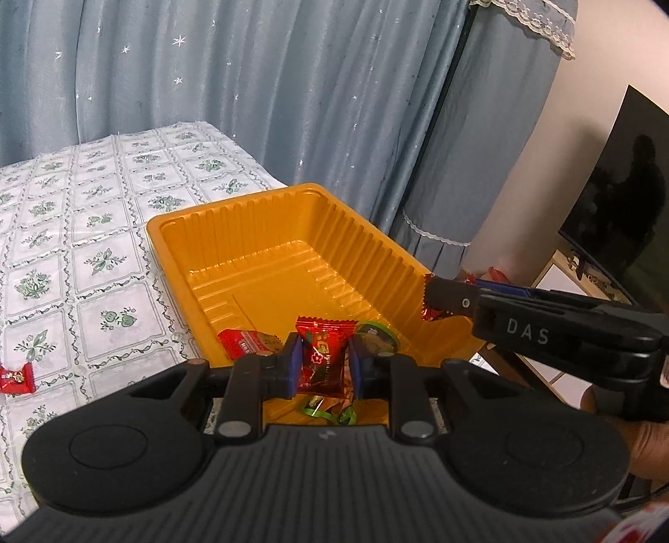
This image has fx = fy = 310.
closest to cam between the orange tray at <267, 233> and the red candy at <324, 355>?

the red candy

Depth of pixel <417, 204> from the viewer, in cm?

126.4 cm

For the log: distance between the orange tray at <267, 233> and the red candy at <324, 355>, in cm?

23.8 cm

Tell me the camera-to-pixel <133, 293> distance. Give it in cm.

27.3 cm

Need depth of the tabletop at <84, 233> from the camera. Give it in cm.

31.0 cm

